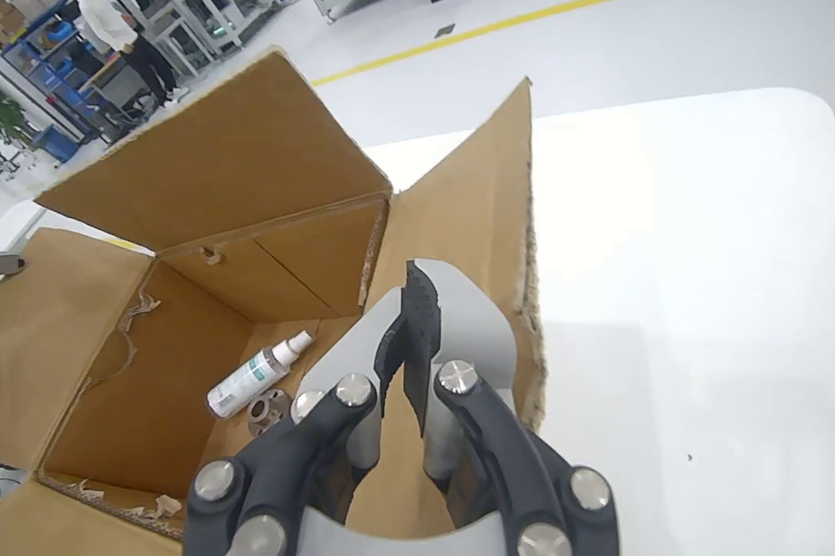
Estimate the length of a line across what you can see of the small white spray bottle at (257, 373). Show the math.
Actual size: about 13.9 cm
Edge pixels: (211, 410), (309, 334)
Size in the image = sqrt((309 - 211)^2 + (410 - 334)^2) = 124 px
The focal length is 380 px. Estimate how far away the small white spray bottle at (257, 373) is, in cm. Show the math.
Distance = focal length * actual size / size in the image = 380 * 13.9 / 124 = 42.6 cm
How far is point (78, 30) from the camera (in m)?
4.216
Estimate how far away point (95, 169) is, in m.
0.279
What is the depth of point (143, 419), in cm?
39.2
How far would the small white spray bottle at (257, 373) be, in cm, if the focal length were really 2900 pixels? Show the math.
Distance = focal length * actual size / size in the image = 2900 * 13.9 / 124 = 325.1 cm
